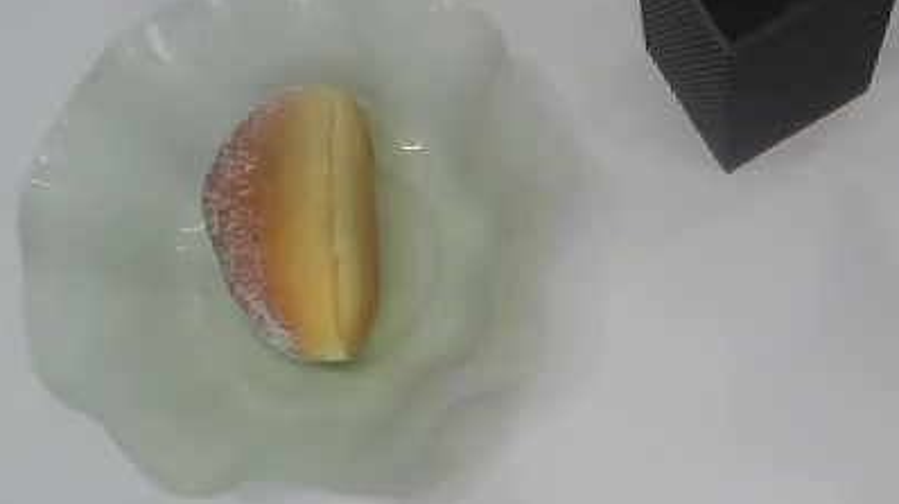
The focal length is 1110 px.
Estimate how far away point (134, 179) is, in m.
0.465
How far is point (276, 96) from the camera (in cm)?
45.3
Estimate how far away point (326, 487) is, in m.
0.461
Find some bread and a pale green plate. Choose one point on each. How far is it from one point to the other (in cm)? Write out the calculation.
Bread: at (290, 179), depth ≈ 42.7 cm
Pale green plate: at (141, 337), depth ≈ 45.5 cm
Offset across the image ≈ 9.0 cm
Depth offset = 45.5 - 42.7 = 2.8 cm
Straight-line distance = √(offset across the image² + depth offset²) = √(9.0² + 2.8²) = 9.4 cm
